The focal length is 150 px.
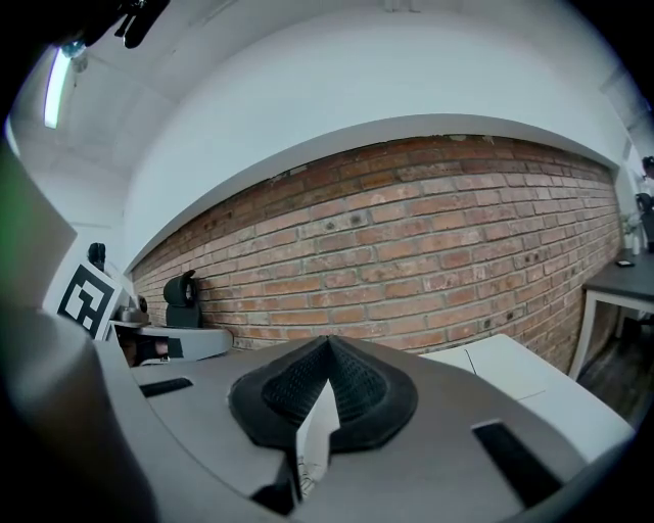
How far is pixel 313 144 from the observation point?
1.289 feet

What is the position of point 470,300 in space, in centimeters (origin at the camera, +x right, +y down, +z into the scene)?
(44.8, 12.8, 37.9)

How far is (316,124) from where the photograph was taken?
1.176 ft

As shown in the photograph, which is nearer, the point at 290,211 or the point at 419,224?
the point at 419,224

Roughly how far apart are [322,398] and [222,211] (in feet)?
2.744

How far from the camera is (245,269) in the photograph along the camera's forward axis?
1.953 feet

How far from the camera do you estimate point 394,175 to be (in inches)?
17.51

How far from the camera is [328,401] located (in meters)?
0.313

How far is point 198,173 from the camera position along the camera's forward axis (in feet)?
1.590

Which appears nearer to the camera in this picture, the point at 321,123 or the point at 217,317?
the point at 321,123

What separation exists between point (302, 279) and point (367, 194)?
0.355 m

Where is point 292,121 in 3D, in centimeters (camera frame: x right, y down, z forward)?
(-11.2, -43.3, 37.6)

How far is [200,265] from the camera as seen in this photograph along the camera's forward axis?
0.687 m

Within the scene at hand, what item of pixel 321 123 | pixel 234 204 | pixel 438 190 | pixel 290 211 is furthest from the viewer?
pixel 234 204

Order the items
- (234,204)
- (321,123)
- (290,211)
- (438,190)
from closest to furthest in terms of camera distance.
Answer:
(321,123), (438,190), (290,211), (234,204)

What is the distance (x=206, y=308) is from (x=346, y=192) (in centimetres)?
87.6

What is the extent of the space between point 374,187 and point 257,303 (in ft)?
2.008

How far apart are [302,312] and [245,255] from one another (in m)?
0.332

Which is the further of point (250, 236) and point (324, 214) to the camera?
point (250, 236)

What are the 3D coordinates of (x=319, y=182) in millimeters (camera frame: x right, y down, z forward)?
(-34, -277, 511)

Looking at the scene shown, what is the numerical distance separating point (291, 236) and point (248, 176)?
0.268m

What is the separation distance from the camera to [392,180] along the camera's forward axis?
447 millimetres

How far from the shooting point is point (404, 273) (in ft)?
1.441
